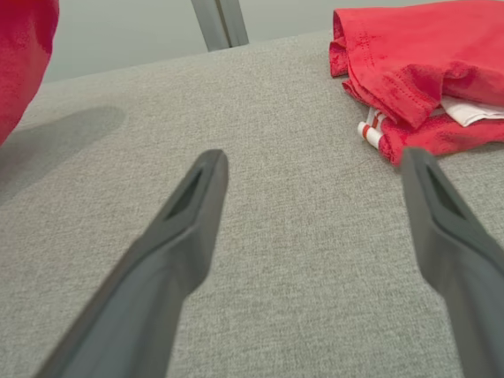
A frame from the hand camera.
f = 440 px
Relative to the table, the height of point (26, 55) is 6.9 centimetres.
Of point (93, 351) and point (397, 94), point (397, 94) is lower.
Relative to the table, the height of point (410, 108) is 3.0 centimetres.
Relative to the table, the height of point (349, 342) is 0.0 centimetres.
